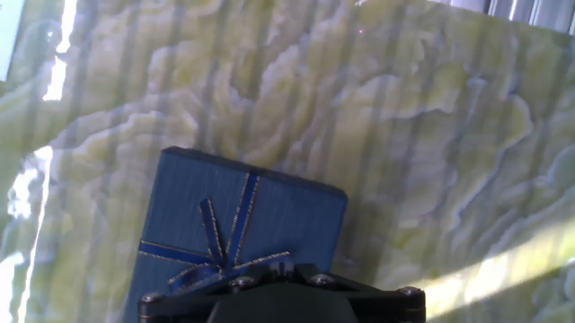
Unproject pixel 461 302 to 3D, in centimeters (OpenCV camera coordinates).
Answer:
(15.8, 13.4, 37.8)

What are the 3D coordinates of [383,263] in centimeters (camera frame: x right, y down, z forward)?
(8.6, 9.8, 37.7)

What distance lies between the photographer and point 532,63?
36.9 centimetres

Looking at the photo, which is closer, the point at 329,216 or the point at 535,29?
the point at 329,216

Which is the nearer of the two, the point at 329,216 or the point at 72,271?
the point at 329,216

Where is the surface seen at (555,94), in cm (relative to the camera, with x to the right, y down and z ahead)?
(24.1, -5.7, 37.0)

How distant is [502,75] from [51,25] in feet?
1.347

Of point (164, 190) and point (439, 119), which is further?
point (439, 119)

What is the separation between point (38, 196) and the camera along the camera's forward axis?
37.6 centimetres

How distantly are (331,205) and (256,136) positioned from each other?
11.0 cm

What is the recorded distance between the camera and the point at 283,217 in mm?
304

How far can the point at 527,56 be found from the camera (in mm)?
368

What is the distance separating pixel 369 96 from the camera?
371 millimetres

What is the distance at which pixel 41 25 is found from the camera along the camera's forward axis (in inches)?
14.50

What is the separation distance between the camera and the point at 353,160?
374mm

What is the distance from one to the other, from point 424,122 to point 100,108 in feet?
0.974

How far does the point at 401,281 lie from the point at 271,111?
7.78 inches

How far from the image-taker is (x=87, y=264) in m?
0.378

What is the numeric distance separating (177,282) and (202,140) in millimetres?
128

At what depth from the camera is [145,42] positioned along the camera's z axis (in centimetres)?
37.0

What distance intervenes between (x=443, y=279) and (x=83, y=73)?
381mm
